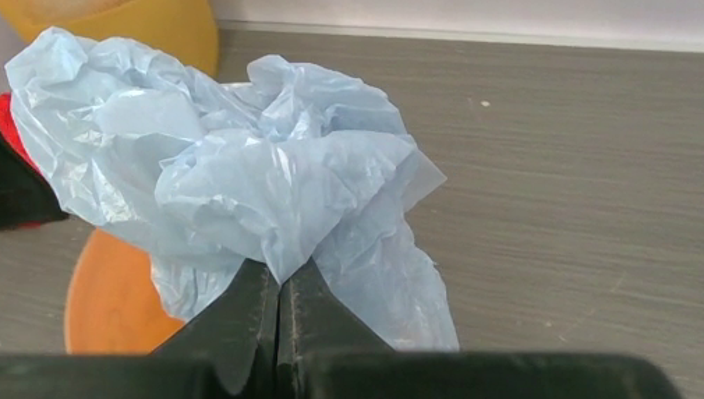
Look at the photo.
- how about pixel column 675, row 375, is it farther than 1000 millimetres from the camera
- Nope.
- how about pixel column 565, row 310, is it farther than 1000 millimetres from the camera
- Nope.
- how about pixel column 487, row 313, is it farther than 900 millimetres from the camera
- Nope.
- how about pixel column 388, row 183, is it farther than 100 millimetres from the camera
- Yep.
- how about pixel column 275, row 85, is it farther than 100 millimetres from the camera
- Yep.
